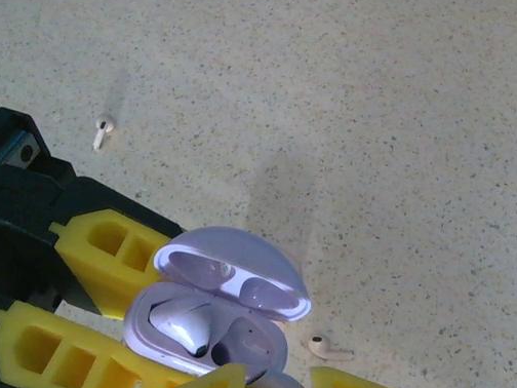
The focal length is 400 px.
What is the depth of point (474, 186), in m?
0.326
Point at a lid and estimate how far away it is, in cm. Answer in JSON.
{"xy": [224, 261], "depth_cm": 10.8}
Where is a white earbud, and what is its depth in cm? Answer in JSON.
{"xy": [183, 319], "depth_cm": 10.7}
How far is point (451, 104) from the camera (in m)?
0.360
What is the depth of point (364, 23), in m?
0.405
